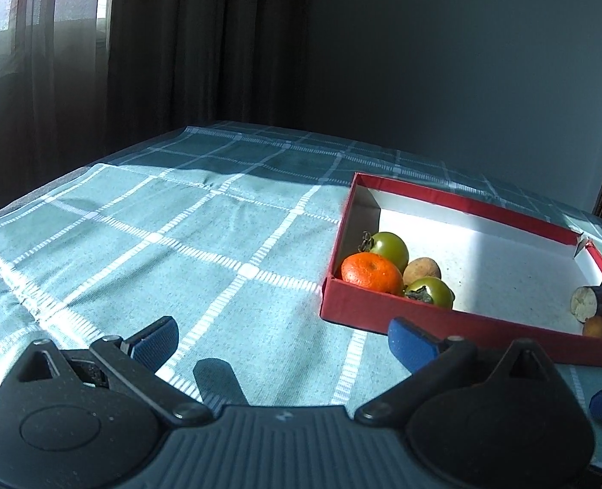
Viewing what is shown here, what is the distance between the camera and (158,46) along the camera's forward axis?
0.674 meters

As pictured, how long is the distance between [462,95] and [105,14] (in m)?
1.135

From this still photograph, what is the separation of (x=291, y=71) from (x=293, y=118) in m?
0.208

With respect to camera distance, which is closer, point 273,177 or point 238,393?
point 238,393

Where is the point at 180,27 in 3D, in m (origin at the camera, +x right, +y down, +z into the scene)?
(-0.314, -0.583, 0.664)

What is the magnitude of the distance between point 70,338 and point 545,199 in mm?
757

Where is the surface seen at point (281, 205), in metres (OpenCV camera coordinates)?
(-0.019, -0.040, 0.322)

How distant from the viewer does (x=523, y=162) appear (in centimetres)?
92.0

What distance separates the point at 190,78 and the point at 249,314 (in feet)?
2.586

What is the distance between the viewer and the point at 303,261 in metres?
0.246

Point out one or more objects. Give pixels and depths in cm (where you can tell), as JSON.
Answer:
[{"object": "teal checked cloth", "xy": [163, 248], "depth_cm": 23.7}, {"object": "box", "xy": [421, 317]}]

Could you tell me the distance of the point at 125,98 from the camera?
69.2 cm

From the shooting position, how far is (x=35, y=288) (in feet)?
0.564

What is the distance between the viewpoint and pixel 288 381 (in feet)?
0.504

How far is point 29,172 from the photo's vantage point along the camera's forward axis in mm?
525

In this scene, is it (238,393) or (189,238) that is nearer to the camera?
(238,393)

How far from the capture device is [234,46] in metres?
0.841

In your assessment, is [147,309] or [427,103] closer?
[147,309]
